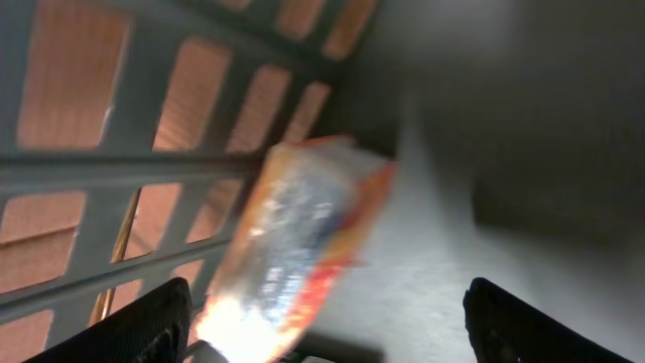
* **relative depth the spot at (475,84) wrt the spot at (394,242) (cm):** -2.1
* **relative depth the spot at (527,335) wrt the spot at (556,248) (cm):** -4.0
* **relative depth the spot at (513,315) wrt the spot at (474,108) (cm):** -3.9
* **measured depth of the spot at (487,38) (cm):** 10.6
